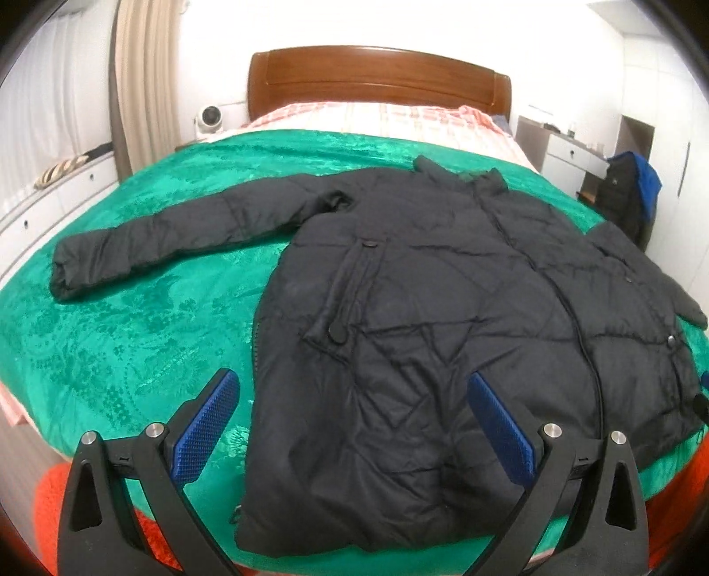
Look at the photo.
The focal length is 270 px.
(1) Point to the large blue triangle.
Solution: large blue triangle not visible
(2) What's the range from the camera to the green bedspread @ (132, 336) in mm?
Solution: ~190 millimetres
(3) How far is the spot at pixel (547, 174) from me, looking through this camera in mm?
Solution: ~1393 millimetres
